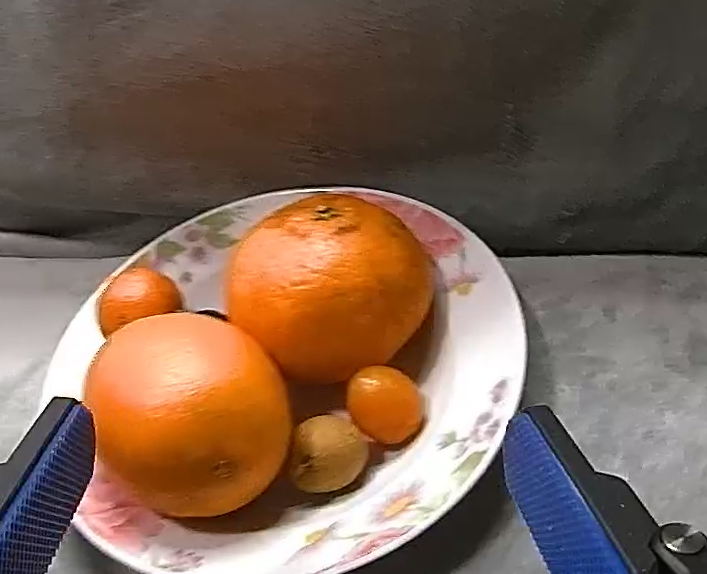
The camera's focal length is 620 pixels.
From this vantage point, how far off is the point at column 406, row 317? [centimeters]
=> 20.6
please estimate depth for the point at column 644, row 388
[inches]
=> 8.0
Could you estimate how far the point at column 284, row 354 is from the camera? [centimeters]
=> 19.8
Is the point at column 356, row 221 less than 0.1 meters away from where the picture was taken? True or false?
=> false
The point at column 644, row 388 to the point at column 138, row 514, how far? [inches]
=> 7.0
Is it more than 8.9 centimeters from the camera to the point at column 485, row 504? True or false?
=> true
